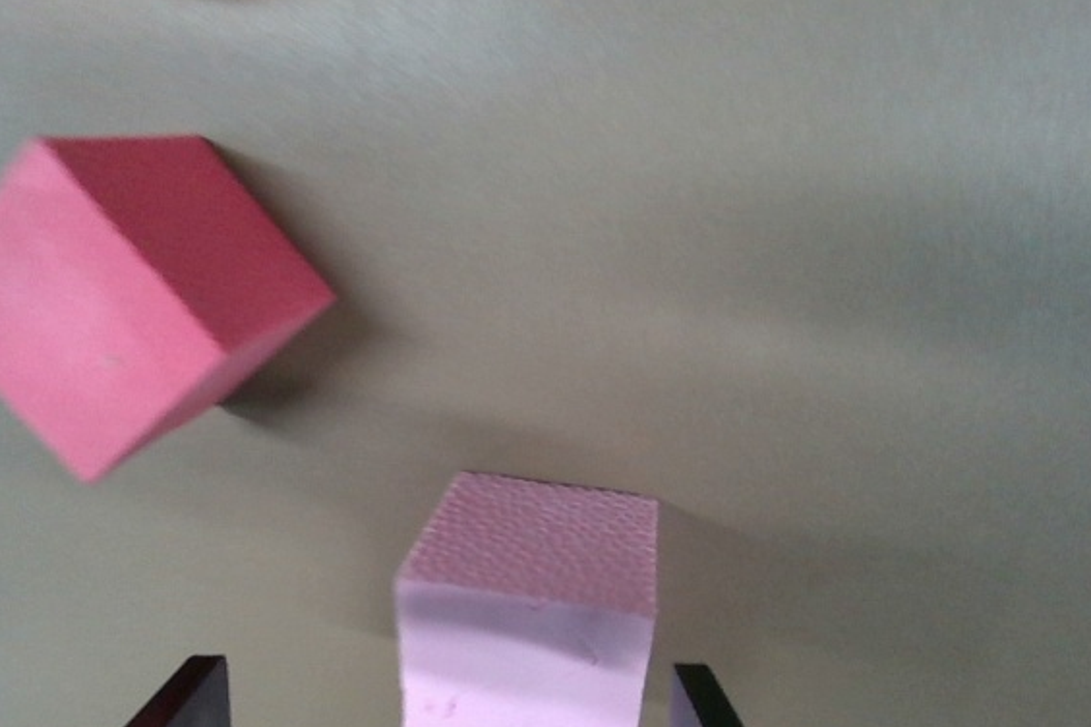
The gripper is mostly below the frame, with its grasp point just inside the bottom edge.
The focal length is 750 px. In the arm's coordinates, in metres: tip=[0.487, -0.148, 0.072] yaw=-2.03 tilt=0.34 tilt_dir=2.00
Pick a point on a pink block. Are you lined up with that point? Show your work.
Pink block: pixel (530, 671)
Spot straight below the gripper: (469, 653)
Gap right in the image ~ 0.015 m
Gap up in the image ~ -0.003 m
Image right, in the arm's axes = (cos(yaw), sin(yaw)) = (cos(-2.03), sin(-2.03)) = (-0.443, -0.896)
Image up, in the arm's axes = (-sin(yaw), cos(yaw)) = (0.896, -0.443)
Move = gap right * image right + gap up * image up = 0.015 * (-0.443, -0.896) + (-0.003) * (0.896, -0.443) = (-0.009, -0.012) m
Target = tip + move = (0.487, -0.148) + (-0.009, -0.012) = (0.478, -0.160) m
Length of the move = sqrt((-0.009)**2 + (-0.012)**2) = 0.015 m
Lined up (within 0.02 m)? 0.015 < 0.02, so yes
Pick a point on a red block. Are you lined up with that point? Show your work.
Red block: pixel (117, 296)
Spot straight below the gripper: (469, 653)
Gap right in the image ~ -0.078 m
Gap up in the image ~ 0.085 m
Image right, in the arm's axes = (cos(yaw), sin(yaw)) = (cos(-2.03), sin(-2.03)) = (-0.443, -0.896)
Image up, in the arm's axes = (-sin(yaw), cos(yaw)) = (0.896, -0.443)
Move = gap right * image right + gap up * image up = -0.078 * (-0.443, -0.896) + 0.085 * (0.896, -0.443) = (0.111, 0.032) m
Target = tip + move = (0.487, -0.148) + (0.111, 0.032) = (0.598, -0.116) m
Length of the move = sqrt(0.111**2 + 0.032**2) = 0.116 m
Lined up (within 0.02 m)? 0.116 >= 0.02, so no
